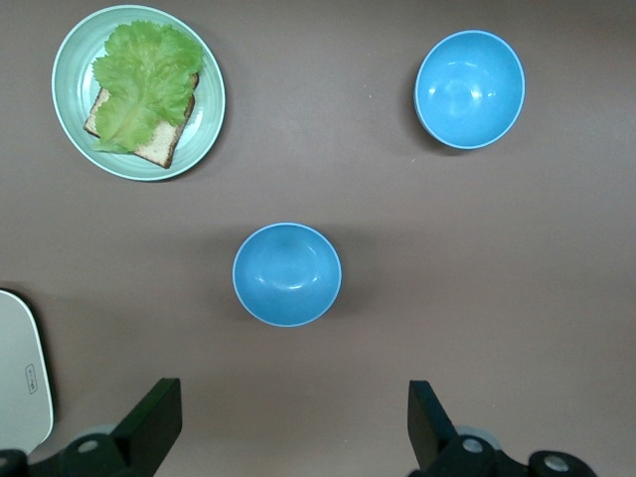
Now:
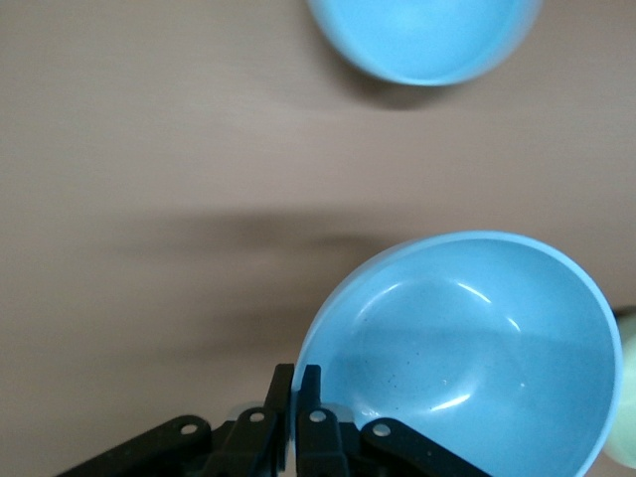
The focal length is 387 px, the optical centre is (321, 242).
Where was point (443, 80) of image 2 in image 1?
[473, 145]
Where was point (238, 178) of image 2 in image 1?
[363, 190]
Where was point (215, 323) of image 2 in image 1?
[345, 267]
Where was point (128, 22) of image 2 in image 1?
[316, 112]
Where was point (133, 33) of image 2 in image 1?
[318, 117]
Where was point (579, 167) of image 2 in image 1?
[551, 188]
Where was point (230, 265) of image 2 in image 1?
[356, 236]
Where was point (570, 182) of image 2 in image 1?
[546, 196]
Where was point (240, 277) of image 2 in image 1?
[361, 242]
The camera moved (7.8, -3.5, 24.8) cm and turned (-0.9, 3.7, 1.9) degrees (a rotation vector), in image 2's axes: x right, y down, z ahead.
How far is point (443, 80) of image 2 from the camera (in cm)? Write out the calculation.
In image 1: (473, 145)
Lens distortion: small
With the camera's turn undone = (473, 145) rotated by (0.9, -3.7, -1.9) degrees = (442, 136)
Parallax in y = 136 - 80 = 56 px
Pixels from centre = 136 - 242 = -106 px
Depth = (focal length × move down - pixels from centre × move ahead) / parallax = (387 × (-3.5) - (-106) × 24.8) / 56 = (-1354.5 - (-2628.8)) / 56 = 1274.3 / 56 = 22.8 cm
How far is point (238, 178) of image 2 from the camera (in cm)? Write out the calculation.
In image 1: (363, 190)
Lens distortion: small
With the camera's turn undone = (363, 190) rotated by (0.9, -3.7, -1.9) degrees = (336, 183)
Parallax in x = 336 - 238 = 98 px
Pixels from centre = 336 - 321 = 15 px
Depth = (focal length × move right - pixels from centre × move ahead) / parallax = (387 × 7.8 - 15 × 24.8) / 98 = (3018.6 - 372) / 98 = 2646.6 / 98 = 27.0 cm
